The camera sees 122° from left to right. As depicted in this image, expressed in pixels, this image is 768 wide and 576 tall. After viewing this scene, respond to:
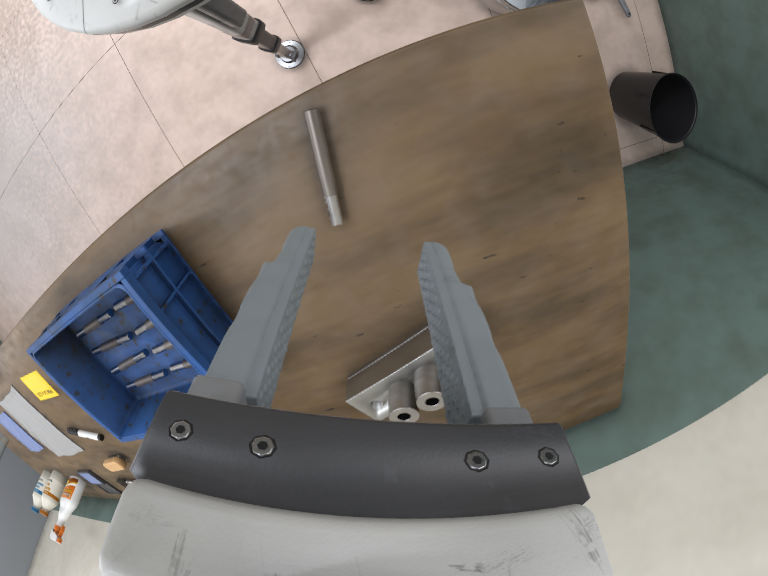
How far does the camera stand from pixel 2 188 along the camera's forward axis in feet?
3.515

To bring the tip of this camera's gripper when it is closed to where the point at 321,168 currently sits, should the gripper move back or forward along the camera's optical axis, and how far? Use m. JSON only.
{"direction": "forward", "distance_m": 0.131}

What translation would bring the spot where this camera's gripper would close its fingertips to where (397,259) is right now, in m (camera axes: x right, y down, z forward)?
(0.021, -0.012, 0.201)

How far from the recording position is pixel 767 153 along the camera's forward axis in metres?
0.627

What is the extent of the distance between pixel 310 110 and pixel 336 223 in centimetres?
10.7

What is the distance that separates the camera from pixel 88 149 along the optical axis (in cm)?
105.7

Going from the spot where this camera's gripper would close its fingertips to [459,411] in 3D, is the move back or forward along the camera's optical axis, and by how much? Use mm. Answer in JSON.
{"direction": "back", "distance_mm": 78}

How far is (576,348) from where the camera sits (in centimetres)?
45.2

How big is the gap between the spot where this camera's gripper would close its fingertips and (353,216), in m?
0.181

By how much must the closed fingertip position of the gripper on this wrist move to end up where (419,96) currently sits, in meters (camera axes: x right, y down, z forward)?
(0.038, -0.146, 0.109)

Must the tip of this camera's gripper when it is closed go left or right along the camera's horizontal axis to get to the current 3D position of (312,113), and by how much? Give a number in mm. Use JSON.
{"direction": "left", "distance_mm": 52}

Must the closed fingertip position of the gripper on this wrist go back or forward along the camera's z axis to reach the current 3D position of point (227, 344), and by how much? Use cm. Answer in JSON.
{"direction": "back", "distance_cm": 8.1}

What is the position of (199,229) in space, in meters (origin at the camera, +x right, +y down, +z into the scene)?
(-0.194, -0.061, 0.341)

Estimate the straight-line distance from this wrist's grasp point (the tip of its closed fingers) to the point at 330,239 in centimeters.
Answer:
19.4

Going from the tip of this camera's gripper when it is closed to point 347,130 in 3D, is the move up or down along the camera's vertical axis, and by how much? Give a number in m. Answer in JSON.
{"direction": "up", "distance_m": 0.120}

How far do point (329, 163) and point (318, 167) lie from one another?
10 millimetres

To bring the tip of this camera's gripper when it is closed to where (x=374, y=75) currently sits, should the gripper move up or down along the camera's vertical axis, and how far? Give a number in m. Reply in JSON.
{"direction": "up", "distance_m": 0.160}

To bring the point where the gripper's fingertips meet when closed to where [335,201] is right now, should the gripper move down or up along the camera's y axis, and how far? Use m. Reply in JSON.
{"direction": "up", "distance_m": 0.061}

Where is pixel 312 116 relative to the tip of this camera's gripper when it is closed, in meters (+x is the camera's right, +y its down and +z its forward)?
(-0.052, -0.125, 0.105)
